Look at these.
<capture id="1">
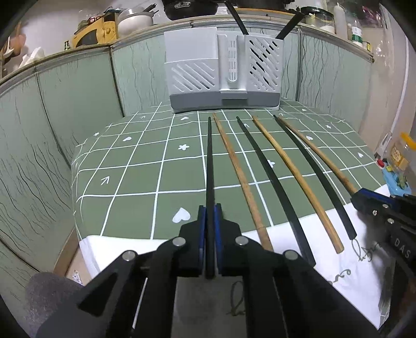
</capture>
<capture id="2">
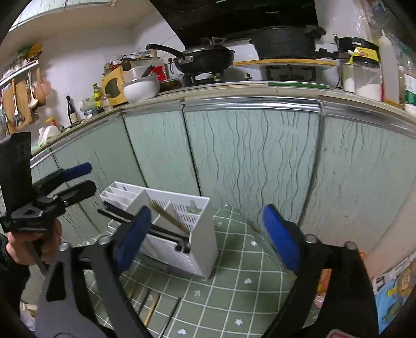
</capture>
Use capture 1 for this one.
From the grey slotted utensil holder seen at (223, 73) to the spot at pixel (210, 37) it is 8.3 centimetres.
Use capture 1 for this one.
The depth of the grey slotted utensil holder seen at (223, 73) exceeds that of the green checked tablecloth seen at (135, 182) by 10.8 centimetres.
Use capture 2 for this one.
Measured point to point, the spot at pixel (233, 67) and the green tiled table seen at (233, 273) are 105.1 centimetres apart.
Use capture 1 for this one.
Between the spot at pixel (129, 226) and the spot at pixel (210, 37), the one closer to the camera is the spot at pixel (129, 226).
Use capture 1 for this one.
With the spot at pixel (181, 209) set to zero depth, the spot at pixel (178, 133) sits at 10.3 centimetres.
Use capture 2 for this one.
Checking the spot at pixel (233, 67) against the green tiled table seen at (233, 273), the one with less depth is the green tiled table seen at (233, 273).
